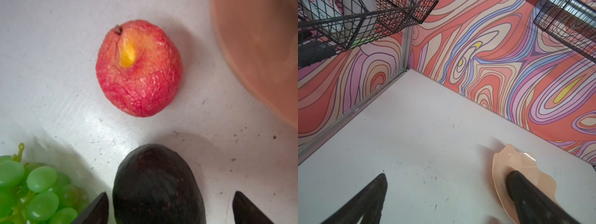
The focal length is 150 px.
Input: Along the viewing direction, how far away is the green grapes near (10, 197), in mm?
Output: About 109 mm.
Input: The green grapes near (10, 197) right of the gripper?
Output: No.
